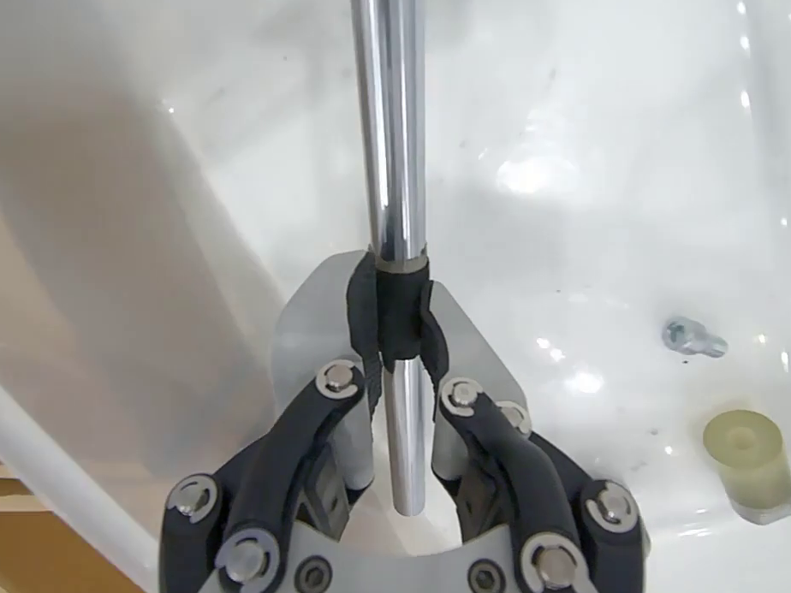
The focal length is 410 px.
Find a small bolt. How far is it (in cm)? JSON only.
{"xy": [695, 336], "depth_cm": 14.4}
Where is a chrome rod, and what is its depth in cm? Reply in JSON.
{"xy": [386, 88], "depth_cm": 8.9}
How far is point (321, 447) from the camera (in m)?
0.08
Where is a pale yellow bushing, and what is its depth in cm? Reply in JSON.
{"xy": [748, 465], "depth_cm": 15.1}
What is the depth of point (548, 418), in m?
0.17
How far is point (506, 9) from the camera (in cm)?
11.3
